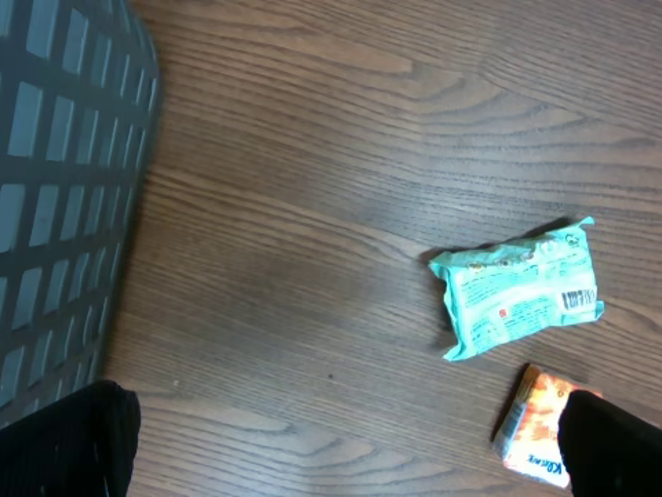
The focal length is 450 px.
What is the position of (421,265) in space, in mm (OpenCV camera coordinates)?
(67, 13, 332)

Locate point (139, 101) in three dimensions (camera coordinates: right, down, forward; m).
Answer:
(-0.111, -0.086, 0.265)

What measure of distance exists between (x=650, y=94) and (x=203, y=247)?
0.35m

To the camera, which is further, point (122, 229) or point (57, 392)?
point (122, 229)

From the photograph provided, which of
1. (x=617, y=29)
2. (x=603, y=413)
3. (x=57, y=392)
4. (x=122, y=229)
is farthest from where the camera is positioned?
(x=617, y=29)

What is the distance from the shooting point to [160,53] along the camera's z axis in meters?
0.32

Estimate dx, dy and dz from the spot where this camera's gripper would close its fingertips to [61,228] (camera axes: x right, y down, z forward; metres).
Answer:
(-0.126, -0.043, 0.113)

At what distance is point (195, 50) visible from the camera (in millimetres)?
319

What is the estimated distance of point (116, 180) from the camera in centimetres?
25.9

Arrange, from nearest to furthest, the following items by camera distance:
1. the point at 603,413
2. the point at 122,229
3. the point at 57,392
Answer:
the point at 603,413
the point at 57,392
the point at 122,229

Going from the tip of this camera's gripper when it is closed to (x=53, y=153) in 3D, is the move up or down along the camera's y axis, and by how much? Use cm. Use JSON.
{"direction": "up", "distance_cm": 7.3}

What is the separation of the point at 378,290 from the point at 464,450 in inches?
5.73

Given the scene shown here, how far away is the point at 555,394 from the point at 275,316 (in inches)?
8.30

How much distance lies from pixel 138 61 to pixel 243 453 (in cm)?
28.3

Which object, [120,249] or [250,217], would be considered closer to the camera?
[120,249]

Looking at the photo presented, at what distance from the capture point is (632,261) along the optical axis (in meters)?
0.33

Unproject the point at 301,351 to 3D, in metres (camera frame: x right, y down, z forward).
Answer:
(-0.022, 0.078, 0.340)

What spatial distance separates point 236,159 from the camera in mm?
326

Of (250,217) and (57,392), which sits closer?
(57,392)

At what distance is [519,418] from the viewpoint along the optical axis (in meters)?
0.32

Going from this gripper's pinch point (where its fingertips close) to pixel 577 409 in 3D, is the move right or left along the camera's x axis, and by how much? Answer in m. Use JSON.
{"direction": "right", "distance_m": 0.047}

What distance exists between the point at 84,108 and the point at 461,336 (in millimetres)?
254

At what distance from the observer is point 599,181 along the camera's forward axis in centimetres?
32.4

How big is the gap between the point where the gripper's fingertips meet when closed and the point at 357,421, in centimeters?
27.0

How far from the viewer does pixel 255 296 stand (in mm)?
336

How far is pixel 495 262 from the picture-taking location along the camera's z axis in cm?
30.1

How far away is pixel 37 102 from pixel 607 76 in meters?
0.35
